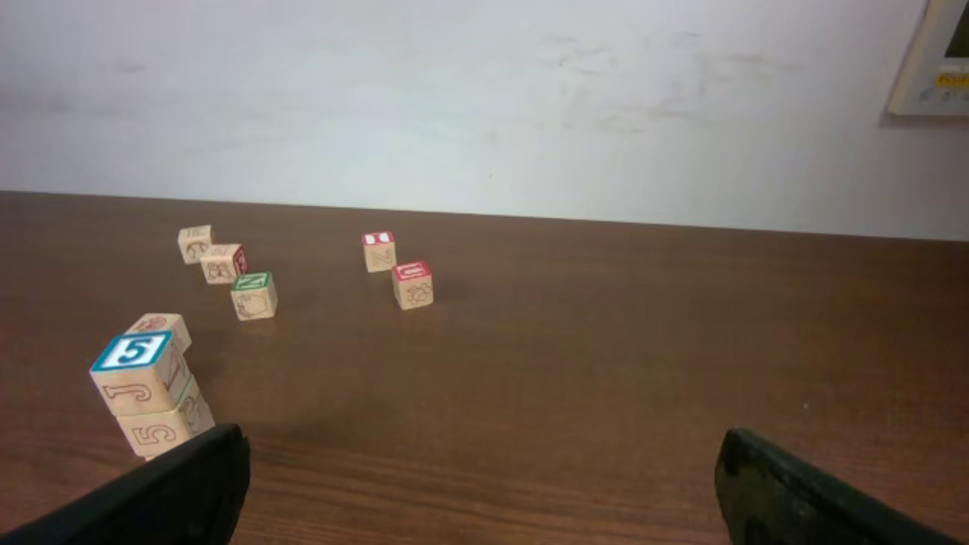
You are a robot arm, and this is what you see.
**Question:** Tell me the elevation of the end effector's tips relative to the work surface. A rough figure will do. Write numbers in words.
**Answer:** one hundred seventy-three millimetres

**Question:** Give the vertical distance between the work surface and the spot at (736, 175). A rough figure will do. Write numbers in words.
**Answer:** seventy-two millimetres

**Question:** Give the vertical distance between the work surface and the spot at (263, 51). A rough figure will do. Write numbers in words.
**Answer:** one hundred ninety-six millimetres

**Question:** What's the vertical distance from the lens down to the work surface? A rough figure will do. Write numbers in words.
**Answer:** two hundred forty-nine millimetres

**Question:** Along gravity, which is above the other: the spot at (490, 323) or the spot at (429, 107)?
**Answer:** the spot at (429, 107)

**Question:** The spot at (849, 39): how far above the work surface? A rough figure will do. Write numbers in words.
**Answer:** two hundred seventeen millimetres

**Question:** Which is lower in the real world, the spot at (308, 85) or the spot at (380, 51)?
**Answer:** the spot at (308, 85)

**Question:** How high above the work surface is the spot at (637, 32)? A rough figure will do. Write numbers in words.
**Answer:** two hundred twenty-one millimetres

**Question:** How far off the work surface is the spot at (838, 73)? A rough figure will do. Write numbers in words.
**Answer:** one hundred eighty-six millimetres

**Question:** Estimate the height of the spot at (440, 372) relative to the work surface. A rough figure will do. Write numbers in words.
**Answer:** zero millimetres

